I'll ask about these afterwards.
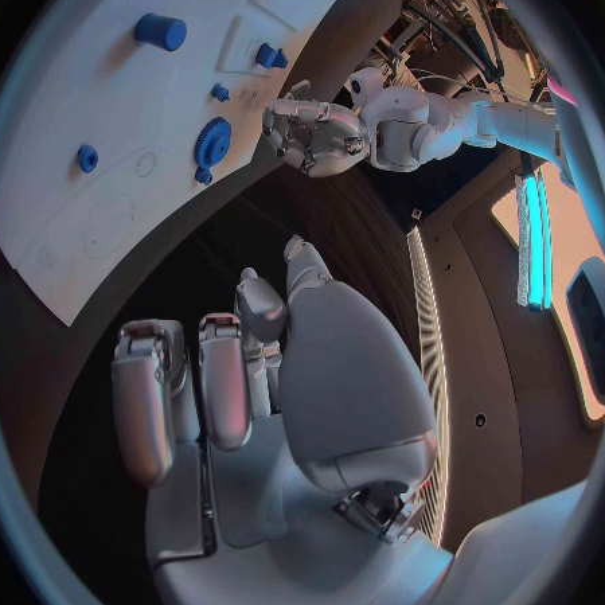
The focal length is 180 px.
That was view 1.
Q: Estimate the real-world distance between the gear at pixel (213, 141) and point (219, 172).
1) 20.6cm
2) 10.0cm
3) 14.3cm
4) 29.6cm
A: 2) 10.0cm
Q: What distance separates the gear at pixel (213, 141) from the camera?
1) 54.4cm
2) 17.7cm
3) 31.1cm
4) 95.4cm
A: 2) 17.7cm
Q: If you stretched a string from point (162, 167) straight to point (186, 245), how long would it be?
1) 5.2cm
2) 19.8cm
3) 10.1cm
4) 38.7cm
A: 2) 19.8cm
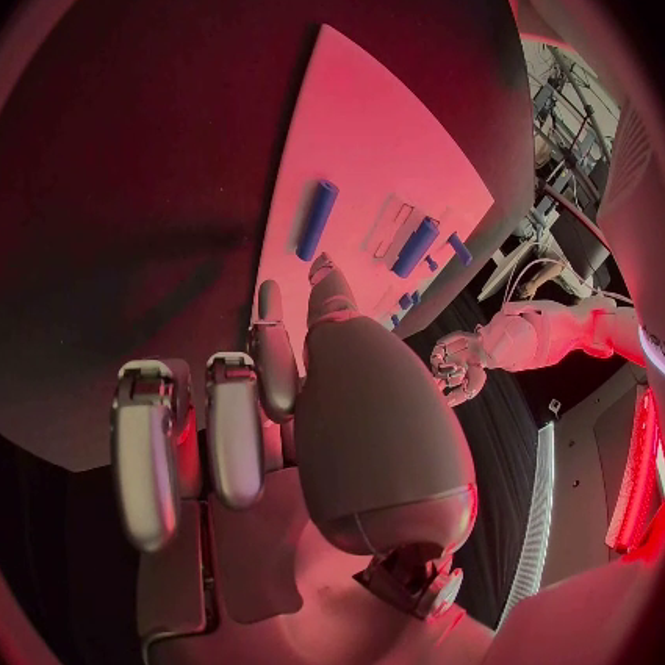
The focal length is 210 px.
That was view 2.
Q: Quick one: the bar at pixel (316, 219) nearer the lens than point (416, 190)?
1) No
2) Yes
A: 2) Yes
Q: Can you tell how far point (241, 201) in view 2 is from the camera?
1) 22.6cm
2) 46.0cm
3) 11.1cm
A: 3) 11.1cm
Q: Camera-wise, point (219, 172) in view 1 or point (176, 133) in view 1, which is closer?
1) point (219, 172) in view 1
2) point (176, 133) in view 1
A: 2) point (176, 133) in view 1
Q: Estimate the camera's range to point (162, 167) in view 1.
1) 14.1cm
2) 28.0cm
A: 1) 14.1cm
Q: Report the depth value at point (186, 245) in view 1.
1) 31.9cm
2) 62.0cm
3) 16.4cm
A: 1) 31.9cm
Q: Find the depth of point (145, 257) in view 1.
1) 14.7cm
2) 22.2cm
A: 2) 22.2cm
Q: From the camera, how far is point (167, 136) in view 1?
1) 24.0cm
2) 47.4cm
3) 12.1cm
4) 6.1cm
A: 3) 12.1cm
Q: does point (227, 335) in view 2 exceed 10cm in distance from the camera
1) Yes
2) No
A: 1) Yes
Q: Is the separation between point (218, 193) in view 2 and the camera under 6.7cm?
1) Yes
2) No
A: 2) No
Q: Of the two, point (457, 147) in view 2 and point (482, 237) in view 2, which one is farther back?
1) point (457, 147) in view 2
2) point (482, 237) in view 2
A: 2) point (482, 237) in view 2
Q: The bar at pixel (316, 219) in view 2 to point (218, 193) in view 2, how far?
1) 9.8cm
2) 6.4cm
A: 2) 6.4cm
